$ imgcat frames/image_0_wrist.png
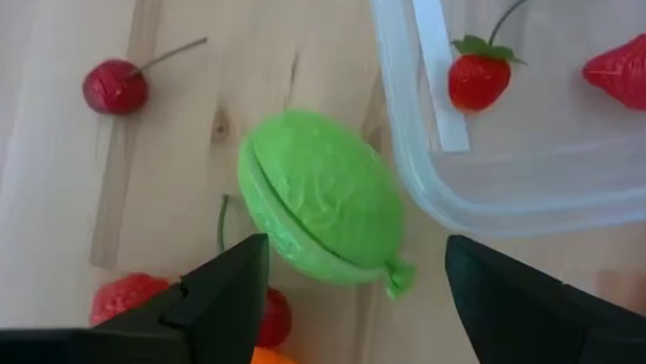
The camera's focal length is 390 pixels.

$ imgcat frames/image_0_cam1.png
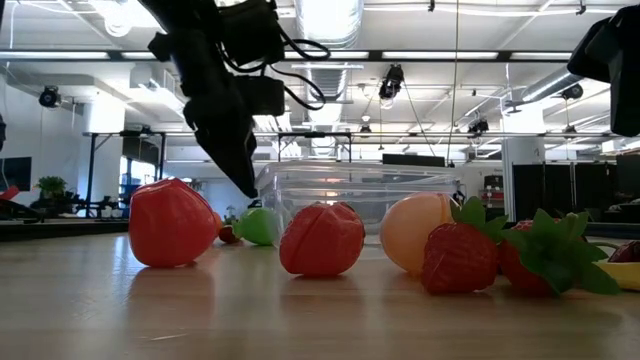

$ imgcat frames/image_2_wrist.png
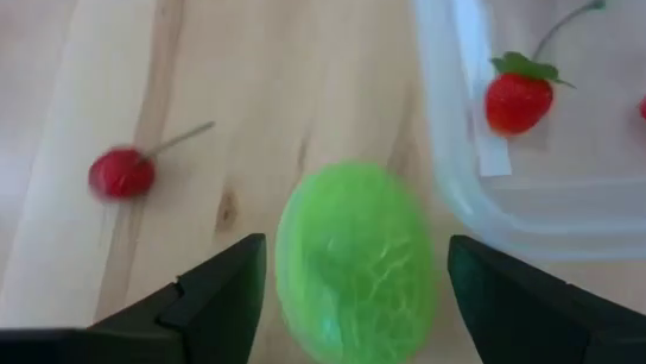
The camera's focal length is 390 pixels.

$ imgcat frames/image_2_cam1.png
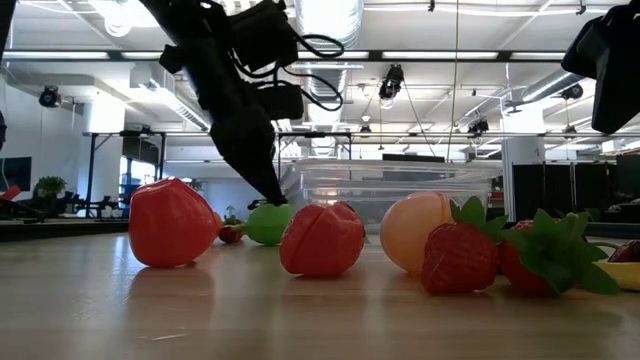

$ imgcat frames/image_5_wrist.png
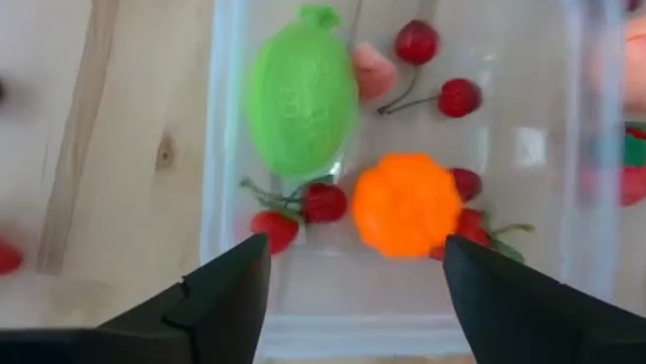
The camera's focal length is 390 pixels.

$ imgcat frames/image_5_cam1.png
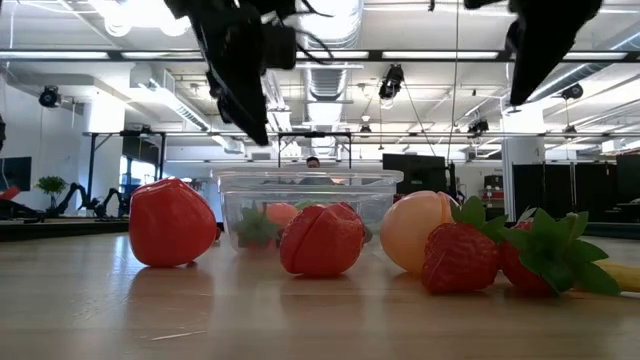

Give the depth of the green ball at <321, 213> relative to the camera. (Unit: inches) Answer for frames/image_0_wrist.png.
About 4.8 inches.
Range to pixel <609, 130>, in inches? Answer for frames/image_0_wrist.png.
About 6.7 inches.
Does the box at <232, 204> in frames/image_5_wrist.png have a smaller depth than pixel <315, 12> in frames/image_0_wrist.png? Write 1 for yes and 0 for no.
1
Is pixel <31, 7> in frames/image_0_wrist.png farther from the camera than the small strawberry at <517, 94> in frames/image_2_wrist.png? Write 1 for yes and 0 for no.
1
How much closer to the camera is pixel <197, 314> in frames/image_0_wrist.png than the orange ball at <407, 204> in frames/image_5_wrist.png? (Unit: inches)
4.5 inches.
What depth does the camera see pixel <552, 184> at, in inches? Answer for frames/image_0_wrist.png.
About 6.6 inches.
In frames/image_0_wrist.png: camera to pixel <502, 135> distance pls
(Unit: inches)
About 6.7 inches.
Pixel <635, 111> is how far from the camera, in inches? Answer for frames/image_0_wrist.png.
About 6.7 inches.
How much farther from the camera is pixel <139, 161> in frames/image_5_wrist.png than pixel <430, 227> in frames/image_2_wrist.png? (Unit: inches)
1.5 inches.
